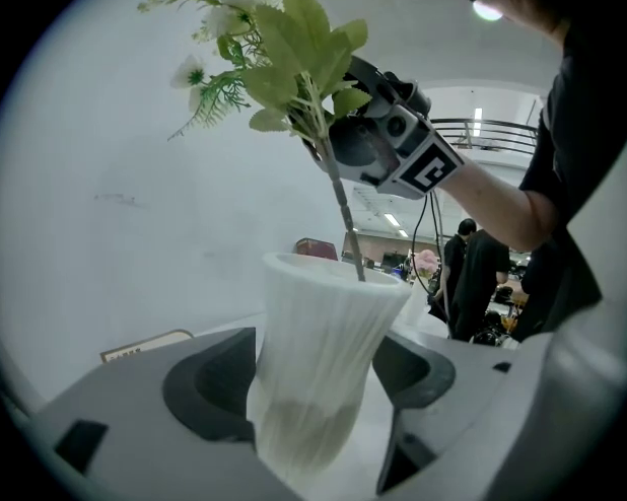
Is pixel (320, 179) set back farther from the camera than the vase near (324, 327)? Reply YES or NO.
YES
What's the straight distance from the vase near (324, 327) over to pixel (320, 179)? Reply in plain English.
Around 608 millimeters.
Work out how far pixel (390, 222) is from the camera's viewpoint. Reply in plain English.
Estimated at 4108 millimeters.
Nearer to camera: pixel (219, 199), or pixel (183, 202)? Reply in plain English.
Should be pixel (183, 202).
How far away from the viewer does pixel (385, 348) sit? Reply in plain English.
I'd say 63 millimeters.
Please compute the straight-line distance between pixel (390, 222) and pixel (219, 199). Reply in plain English.
About 4549 millimeters apart.
Camera-to-pixel (187, 269) range? Reply in plain English.
Maybe 289 millimeters.
